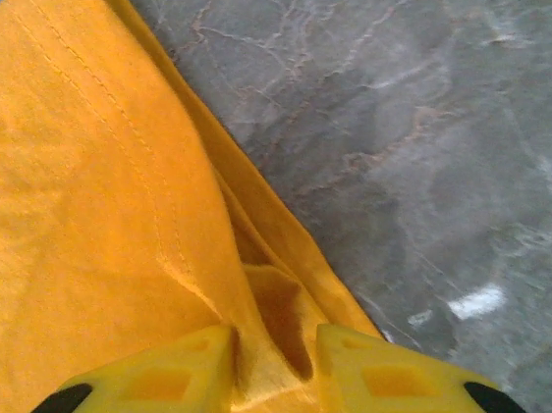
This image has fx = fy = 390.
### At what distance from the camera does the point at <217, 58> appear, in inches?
4.3

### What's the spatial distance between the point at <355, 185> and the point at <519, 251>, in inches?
2.0

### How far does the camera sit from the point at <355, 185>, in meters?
0.113

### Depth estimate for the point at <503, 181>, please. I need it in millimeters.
108

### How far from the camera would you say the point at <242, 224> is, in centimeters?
11.2

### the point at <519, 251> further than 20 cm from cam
No.

